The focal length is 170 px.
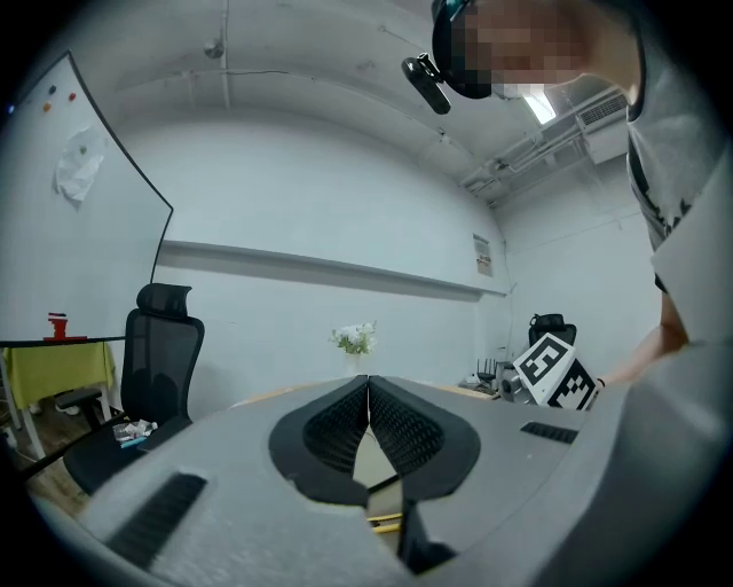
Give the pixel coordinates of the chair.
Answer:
(159, 344)

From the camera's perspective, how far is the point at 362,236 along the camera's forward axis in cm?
135.8

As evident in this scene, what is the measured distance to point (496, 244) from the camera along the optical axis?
2.280 metres

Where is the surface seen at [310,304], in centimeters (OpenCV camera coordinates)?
(-42.0, 10.3, 127.3)

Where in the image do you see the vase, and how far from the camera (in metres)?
[353,359], 0.574 metres

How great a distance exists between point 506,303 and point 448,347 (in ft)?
4.597

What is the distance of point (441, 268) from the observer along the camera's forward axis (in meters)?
1.667

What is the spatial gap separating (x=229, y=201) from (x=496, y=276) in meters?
3.116

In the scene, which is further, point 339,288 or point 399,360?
point 399,360

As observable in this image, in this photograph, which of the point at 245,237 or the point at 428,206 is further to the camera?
the point at 428,206

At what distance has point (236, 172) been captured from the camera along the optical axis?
1.010 metres

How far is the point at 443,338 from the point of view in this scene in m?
1.743

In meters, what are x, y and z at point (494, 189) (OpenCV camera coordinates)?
(2.008, -1.591, 2.117)

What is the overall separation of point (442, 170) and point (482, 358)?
259.8 cm

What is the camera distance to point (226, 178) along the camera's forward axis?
0.974 meters

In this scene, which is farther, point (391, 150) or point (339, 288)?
point (391, 150)

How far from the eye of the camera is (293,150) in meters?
1.217

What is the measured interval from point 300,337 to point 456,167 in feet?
9.125

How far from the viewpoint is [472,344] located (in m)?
1.927
